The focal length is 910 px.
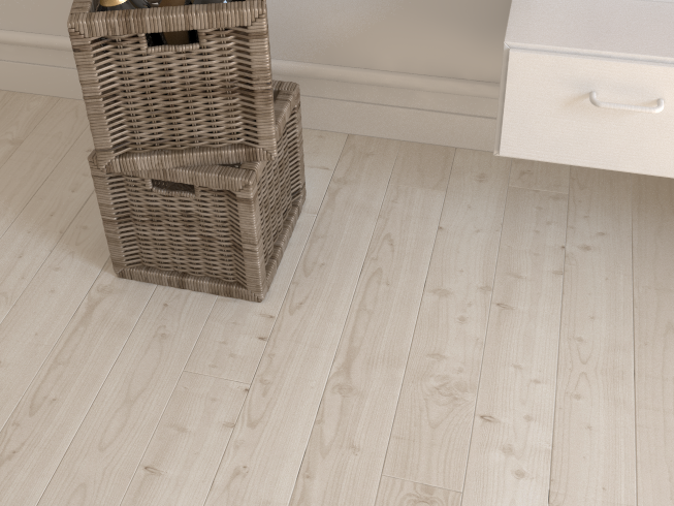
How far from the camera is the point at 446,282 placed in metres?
1.58

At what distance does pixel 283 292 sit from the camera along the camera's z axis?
61.9 inches

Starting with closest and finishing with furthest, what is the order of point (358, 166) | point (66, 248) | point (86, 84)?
point (86, 84), point (66, 248), point (358, 166)

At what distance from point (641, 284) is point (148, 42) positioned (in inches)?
35.6

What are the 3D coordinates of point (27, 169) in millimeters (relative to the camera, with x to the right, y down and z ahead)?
(-632, -167, 1830)

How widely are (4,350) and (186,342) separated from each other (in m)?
0.30

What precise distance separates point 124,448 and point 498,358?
22.8 inches

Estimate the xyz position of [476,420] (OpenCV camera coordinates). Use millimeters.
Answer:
(201, 239, 1384)

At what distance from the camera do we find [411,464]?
4.38 ft

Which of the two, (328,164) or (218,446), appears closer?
(218,446)

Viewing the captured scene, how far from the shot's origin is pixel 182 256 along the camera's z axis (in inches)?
60.6

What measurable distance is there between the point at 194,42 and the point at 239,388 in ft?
1.74

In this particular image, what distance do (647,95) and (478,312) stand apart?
0.45m

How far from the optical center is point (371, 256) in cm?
163

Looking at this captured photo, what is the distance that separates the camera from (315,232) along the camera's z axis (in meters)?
1.68

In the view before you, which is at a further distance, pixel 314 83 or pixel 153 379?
pixel 314 83

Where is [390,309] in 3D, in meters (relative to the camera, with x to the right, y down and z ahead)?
(0.09, 0.09, 1.54)

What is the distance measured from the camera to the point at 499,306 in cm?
154

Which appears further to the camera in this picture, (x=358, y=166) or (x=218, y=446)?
(x=358, y=166)

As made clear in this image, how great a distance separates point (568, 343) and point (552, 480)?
9.7 inches

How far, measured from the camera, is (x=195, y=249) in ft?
5.01

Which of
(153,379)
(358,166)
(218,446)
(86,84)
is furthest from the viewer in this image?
(358,166)

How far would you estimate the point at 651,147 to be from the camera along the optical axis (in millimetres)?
1359
